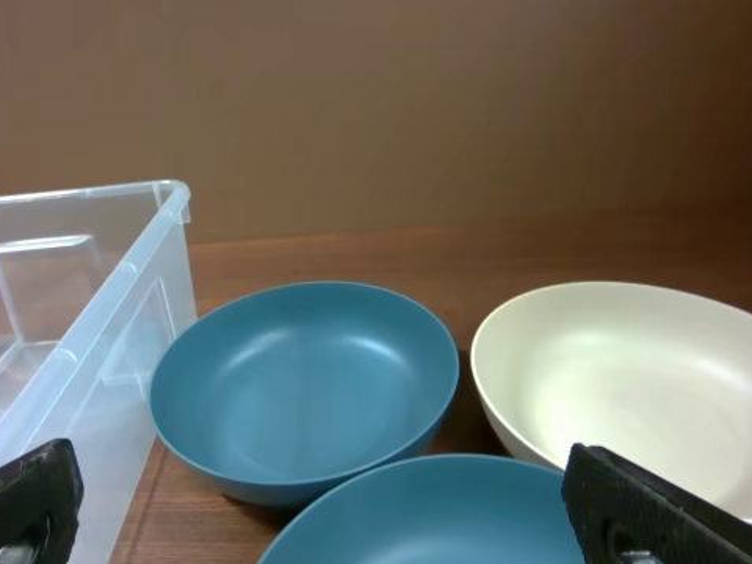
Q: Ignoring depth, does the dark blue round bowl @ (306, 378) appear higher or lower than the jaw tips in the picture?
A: In the picture, the dark blue round bowl @ (306, 378) appears higher than the jaw tips.
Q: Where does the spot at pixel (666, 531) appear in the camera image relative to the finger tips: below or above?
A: In the camera image, the spot at pixel (666, 531) is below the finger tips.
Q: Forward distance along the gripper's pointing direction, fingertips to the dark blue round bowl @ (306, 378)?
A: Ignoring sideways offset, the dark blue round bowl @ (306, 378) is ahead of the fingertips along the tool axis by 24.7 cm.
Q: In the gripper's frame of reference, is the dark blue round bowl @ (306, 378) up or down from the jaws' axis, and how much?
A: For the arm to point straight at the dark blue round bowl @ (306, 378), its up/down shift in the gripper's own frame is 15.6 cm down.
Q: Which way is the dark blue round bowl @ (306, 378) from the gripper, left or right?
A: Aligning the TCP with the dark blue round bowl @ (306, 378) requires a shift to the left.
